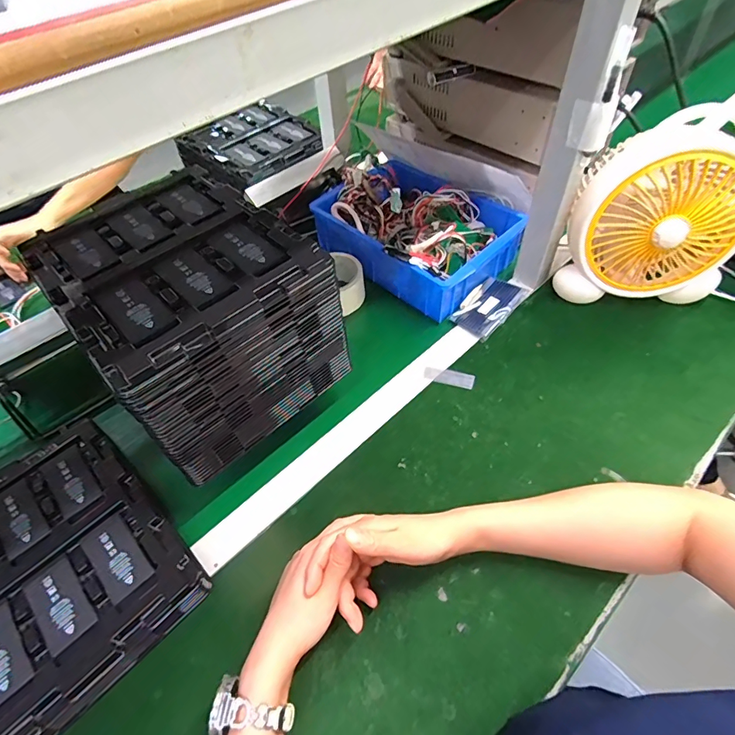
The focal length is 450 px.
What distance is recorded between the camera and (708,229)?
1.896 feet

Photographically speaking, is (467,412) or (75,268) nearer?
(75,268)

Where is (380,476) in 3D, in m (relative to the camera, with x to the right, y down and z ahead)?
(0.015, 0.126, 0.516)

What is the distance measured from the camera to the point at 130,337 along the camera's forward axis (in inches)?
14.66

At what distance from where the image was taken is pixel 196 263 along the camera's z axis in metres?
0.43

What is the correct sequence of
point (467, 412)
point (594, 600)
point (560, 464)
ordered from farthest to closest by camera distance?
point (467, 412) → point (560, 464) → point (594, 600)

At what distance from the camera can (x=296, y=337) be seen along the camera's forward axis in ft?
1.46

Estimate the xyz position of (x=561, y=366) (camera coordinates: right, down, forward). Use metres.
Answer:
(0.260, -0.001, 0.598)

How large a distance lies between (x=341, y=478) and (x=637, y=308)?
0.49m

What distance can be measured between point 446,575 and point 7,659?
409 mm

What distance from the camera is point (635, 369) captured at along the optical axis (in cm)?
58.7

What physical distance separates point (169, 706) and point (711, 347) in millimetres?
746

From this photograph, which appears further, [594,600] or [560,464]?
[560,464]

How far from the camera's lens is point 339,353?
0.52 meters

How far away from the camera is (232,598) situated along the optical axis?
1.498ft

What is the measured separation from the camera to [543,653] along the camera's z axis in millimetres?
403

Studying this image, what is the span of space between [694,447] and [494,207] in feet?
1.41

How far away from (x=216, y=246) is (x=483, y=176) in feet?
1.56

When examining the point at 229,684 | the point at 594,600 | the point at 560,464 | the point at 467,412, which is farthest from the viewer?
the point at 467,412

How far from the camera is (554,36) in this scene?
0.59 meters

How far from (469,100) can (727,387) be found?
1.851 ft

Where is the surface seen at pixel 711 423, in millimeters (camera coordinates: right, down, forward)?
(414, 67, 536)

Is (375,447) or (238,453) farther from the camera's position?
(375,447)
